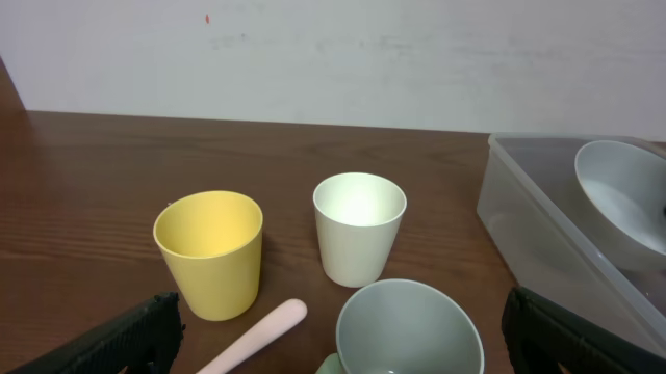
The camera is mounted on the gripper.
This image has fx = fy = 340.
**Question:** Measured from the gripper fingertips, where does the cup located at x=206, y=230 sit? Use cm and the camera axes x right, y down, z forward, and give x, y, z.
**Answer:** -10.8, 0.2, 18.9

